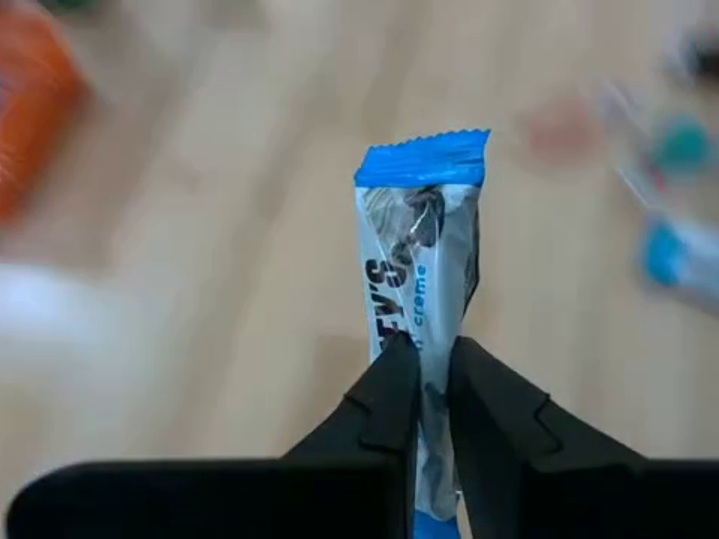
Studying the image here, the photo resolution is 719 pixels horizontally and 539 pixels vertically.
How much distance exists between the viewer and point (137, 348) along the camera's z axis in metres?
0.280

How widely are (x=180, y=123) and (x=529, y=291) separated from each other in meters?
0.258

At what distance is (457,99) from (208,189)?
0.167 metres

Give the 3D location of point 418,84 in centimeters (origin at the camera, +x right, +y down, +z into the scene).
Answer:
(3.8, -11.9, 31.1)

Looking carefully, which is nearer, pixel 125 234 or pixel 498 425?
pixel 498 425

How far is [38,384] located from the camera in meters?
0.285

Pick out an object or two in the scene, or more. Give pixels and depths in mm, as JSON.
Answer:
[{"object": "blue-and-white candy bar", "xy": [418, 255], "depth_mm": 98}]

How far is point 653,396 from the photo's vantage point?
8.29 inches

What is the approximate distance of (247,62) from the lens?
1.161 ft

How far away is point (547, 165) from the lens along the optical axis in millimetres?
268

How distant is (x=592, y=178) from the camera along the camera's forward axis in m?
0.259

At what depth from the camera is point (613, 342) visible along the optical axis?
22.3 cm

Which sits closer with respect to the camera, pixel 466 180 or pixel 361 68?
pixel 466 180

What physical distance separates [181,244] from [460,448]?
0.255 metres

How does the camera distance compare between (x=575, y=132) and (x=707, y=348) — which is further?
(x=575, y=132)

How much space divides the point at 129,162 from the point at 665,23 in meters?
0.359

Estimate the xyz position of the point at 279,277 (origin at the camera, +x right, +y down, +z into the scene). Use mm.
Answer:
(-45, 5, 278)

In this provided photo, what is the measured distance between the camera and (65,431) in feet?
0.883
